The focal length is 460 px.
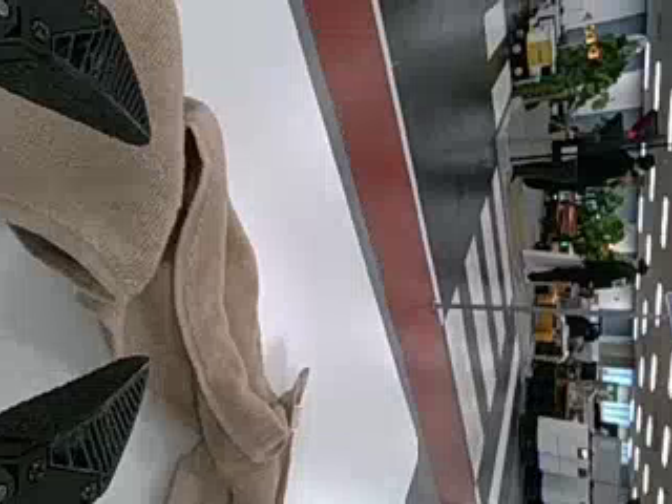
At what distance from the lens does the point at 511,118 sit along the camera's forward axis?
7236 millimetres

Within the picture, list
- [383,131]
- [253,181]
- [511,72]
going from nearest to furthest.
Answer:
[253,181], [383,131], [511,72]

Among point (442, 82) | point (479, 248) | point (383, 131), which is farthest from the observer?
point (479, 248)

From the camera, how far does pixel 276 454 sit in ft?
1.254

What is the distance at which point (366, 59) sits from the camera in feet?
8.542

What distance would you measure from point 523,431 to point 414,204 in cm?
617.8

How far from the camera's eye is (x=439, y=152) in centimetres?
393.1

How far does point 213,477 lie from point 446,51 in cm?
445.4

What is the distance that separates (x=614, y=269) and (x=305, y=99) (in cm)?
694.5

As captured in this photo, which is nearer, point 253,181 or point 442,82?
point 253,181

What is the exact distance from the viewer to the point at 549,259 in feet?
23.268

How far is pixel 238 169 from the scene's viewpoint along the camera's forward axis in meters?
0.435

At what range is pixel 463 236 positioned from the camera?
4562mm

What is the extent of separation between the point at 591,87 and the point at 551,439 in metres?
5.868

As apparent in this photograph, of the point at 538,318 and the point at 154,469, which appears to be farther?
the point at 538,318

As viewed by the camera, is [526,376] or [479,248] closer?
[479,248]

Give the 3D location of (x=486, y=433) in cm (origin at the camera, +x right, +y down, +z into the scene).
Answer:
(177.3, 215.1, 540.8)

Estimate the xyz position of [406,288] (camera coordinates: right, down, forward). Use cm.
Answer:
(47.7, 25.1, 312.3)

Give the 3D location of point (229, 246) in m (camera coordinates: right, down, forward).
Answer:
(-0.088, -0.004, 0.375)

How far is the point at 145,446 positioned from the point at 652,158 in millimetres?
6889

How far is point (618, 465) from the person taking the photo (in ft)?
29.003

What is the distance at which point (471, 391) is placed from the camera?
4822 mm

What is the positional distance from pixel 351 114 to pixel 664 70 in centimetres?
1065.5
